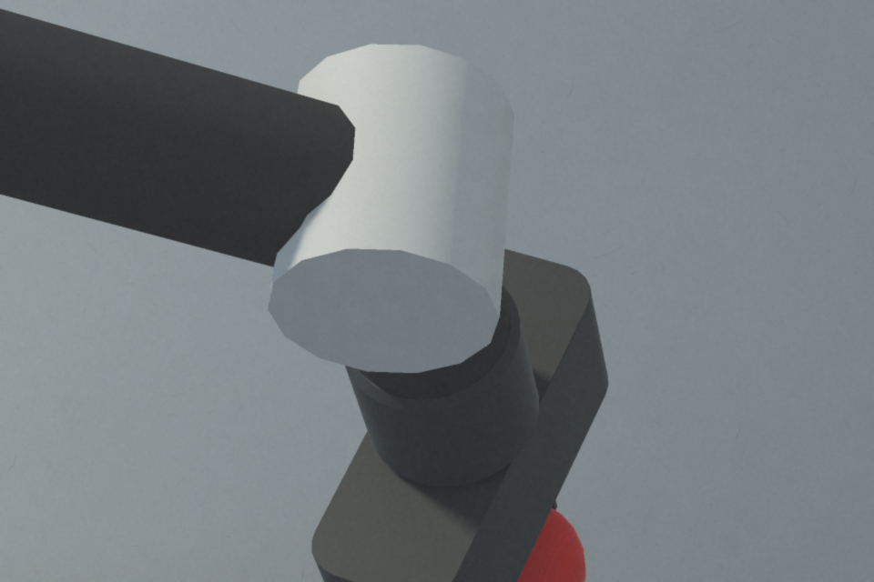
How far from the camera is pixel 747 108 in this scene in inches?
52.95

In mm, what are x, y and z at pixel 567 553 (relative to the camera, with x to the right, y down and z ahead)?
(51, 102, 1028)

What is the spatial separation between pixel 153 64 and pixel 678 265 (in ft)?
1.73

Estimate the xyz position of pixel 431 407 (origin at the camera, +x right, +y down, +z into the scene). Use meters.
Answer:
(-0.002, 0.040, 0.894)

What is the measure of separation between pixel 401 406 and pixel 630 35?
52.1 centimetres

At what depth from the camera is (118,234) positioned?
132.2cm

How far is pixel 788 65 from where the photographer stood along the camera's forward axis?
1359 mm

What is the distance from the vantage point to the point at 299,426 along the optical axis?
1.25 m

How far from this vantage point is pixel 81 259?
131.5cm

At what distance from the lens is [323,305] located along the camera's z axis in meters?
0.83

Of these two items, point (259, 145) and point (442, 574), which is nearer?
point (259, 145)

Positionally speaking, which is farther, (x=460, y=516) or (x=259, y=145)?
(x=460, y=516)

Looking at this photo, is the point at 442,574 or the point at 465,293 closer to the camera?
the point at 465,293

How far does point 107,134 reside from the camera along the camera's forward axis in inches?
31.43

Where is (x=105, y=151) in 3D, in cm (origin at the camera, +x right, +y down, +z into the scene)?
(-10.1, -4.2, 80.0)

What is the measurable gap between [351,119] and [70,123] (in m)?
0.09

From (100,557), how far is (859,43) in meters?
0.47

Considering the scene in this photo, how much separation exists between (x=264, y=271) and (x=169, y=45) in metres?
0.15

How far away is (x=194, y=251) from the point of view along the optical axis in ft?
4.31

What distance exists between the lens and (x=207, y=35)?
4.558ft

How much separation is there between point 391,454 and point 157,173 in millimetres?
171
